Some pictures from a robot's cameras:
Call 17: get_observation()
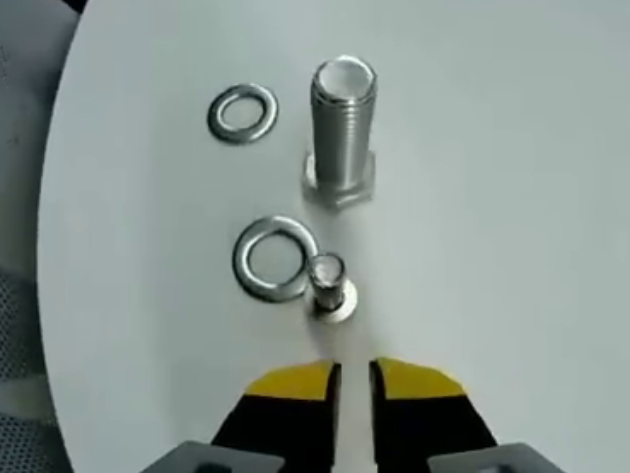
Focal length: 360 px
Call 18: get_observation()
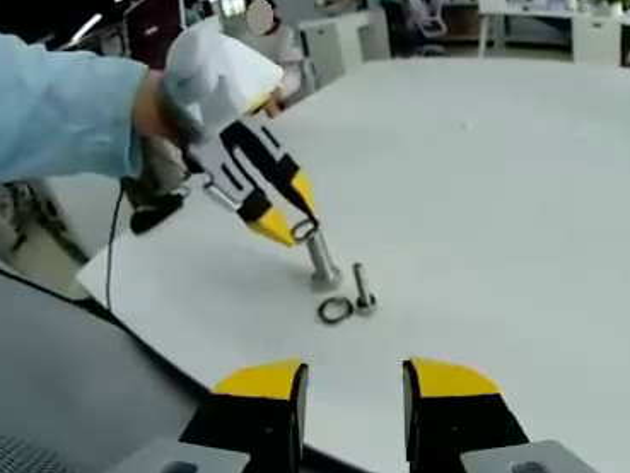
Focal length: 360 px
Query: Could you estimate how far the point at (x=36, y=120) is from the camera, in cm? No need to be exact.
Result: 22cm
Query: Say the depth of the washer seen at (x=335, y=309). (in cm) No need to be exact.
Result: 36cm
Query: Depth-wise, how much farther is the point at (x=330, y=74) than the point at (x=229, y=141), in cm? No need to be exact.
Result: 327cm
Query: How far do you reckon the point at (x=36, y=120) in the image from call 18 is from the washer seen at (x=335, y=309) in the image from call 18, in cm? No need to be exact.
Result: 33cm
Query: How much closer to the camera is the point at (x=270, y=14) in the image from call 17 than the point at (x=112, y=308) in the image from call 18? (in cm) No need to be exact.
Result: 25cm
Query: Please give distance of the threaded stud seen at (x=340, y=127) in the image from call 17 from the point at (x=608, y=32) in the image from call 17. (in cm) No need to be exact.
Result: 29cm
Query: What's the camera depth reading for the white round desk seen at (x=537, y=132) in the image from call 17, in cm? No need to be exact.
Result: 16cm
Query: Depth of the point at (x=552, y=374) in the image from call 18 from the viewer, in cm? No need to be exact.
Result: 23cm
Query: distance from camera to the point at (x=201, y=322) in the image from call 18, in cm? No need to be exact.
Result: 39cm
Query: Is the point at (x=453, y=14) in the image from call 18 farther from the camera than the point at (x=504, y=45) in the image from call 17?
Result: yes
